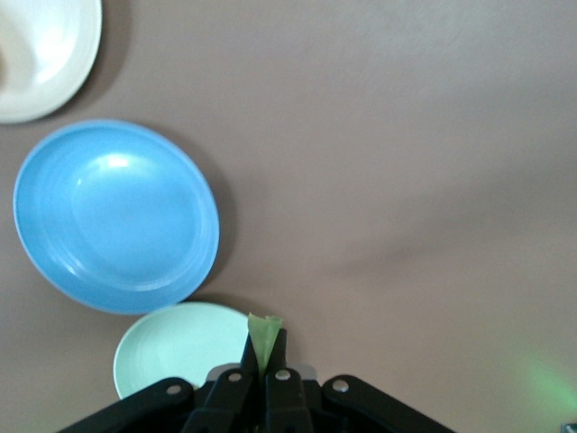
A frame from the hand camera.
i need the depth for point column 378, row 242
I'd say 14.7 inches.
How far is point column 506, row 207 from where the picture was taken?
Around 14.4 inches.
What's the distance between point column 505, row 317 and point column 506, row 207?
Roughly 5.5 inches.
